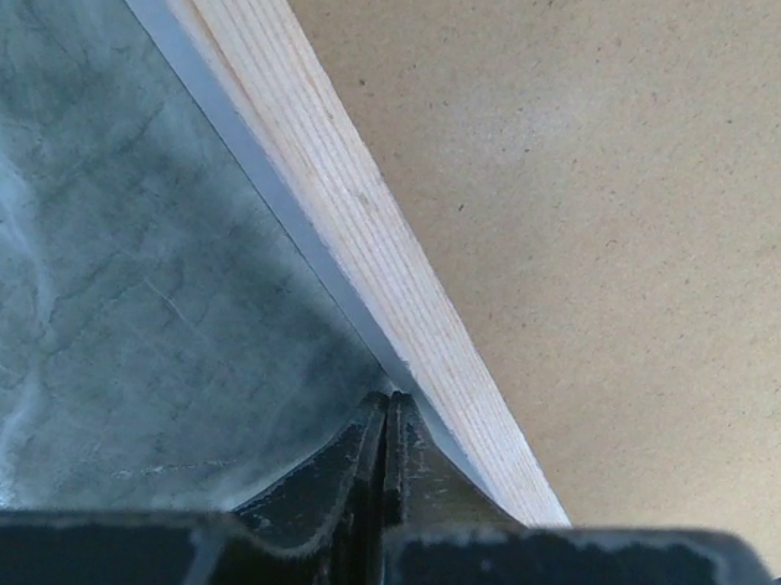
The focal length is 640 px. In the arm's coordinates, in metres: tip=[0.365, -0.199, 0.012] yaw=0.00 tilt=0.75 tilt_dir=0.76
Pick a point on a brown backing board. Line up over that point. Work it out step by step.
Brown backing board: pixel (707, 162)
Spot straight below the gripper: (383, 398)
Gap right in the picture ~ 0.083 m
Gap up in the picture ~ 0.052 m
Picture right, in the arm's axes = (cos(yaw), sin(yaw)) = (cos(0.00), sin(0.00)) = (1.000, 0.000)
Picture up, in the arm's axes = (-sin(yaw), cos(yaw)) = (0.000, 1.000)
Move = gap right * picture right + gap up * picture up = 0.083 * (1.000, 0.000) + 0.052 * (0.000, 1.000) = (0.083, 0.052) m
Target = tip + move = (0.365, -0.199) + (0.083, 0.052) = (0.448, -0.147) m
Distance to move = sqrt(0.083**2 + 0.052**2) = 0.098 m
Lined up before moving (within 0.02 m)? 0.098 >= 0.02, so no
